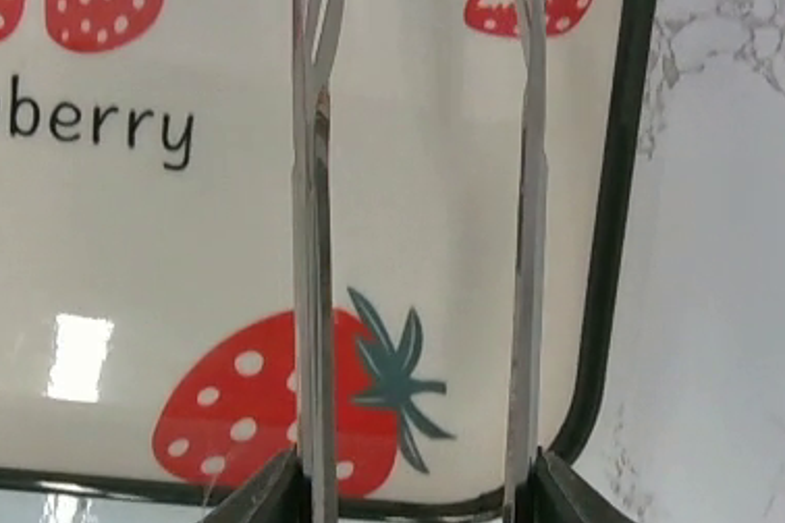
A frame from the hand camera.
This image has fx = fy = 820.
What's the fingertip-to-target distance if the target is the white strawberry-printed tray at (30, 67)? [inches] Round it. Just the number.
7
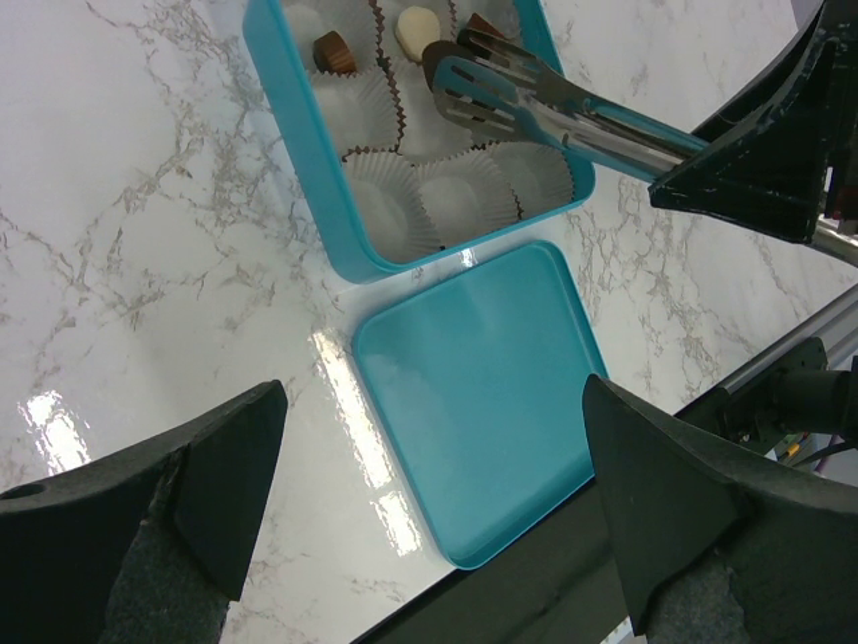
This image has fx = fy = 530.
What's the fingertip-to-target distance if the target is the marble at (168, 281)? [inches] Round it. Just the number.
8
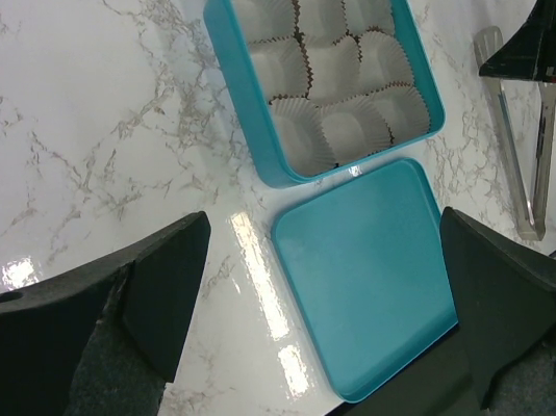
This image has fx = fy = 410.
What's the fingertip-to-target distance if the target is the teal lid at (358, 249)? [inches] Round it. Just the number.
10
